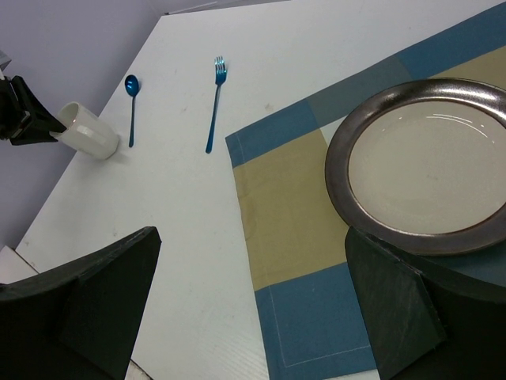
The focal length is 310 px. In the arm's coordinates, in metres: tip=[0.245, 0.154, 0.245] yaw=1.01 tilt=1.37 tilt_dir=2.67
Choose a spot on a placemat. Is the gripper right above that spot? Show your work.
Placemat: at (292, 207)
Spot straight below the gripper: (348, 302)
Offset right in the picture ≈ -0.055 m
Offset up in the picture ≈ 0.126 m
Picture right, in the arm's axes = (cos(yaw), sin(yaw)) = (cos(1.01), sin(1.01)) = (0.532, 0.847)
Picture up, in the arm's axes = (-sin(yaw), cos(yaw)) = (-0.847, 0.532)
Move = offset right × picture right + offset up × picture up = -0.055 × (0.532, 0.847) + 0.126 × (-0.847, 0.532) = (-0.136, 0.020) m
New position = tip + move = (0.245, 0.154) + (-0.136, 0.020) = (0.109, 0.174) m
Length of the move = √((-0.136)² + 0.020²) = 0.137 m
Lined up (within 0.02 m)? 0.137 ≥ 0.02, so no
